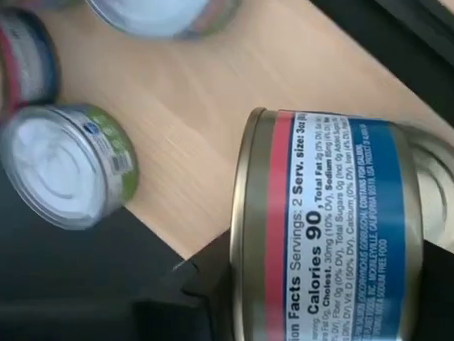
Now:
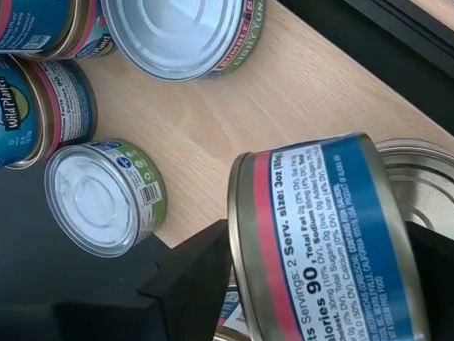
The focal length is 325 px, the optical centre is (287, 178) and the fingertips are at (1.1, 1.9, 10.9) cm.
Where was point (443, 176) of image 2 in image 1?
[430, 158]
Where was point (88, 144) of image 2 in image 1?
[51, 107]
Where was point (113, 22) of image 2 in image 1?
out of view
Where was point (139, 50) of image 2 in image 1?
[110, 5]
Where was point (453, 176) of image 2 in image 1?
[439, 158]
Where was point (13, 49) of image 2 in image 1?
out of view
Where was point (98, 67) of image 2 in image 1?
[61, 20]
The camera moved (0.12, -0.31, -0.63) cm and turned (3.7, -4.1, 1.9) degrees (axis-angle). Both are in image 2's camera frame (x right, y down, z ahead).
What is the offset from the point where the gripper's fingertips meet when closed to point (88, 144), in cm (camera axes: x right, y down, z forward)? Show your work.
Same point in image 1: (51, 107)
Lens distortion: small
Without the rotation = (51, 107) rotated by (-3.7, 4.1, -1.9) degrees = (85, 139)
Disparity in y = 139 - 144 = -5 px, too small to triangulate
Depth ≈ 22.2 cm
Right of the camera = (x - centre x) × depth / focal length = (88 - 287) × 22.2 / 325 = -13.6 cm
Down from the camera = (y - centre y) × depth / focal length = (144 - 178) × 22.2 / 325 = -2.3 cm
From the fingertips = (right, down, depth) - fingertips = (-13.6, -2.3, 22.2) - (1.1, 1.9, 10.9) = (-14.7, -4.2, 11.3) cm
Between the fingers? no
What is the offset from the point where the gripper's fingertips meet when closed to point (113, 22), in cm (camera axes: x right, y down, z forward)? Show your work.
Same point in image 1: out of view, so can't triangulate
Depth ≈ 17.2 cm
Right of the camera ≈ -9.3 cm
Down from the camera ≈ -8.4 cm
From the fingertips = (right, down, depth) - fingertips = (-9.3, -8.4, 17.2) - (1.1, 1.9, 10.9) = (-10.4, -10.3, 6.3) cm
Between the fingers? no
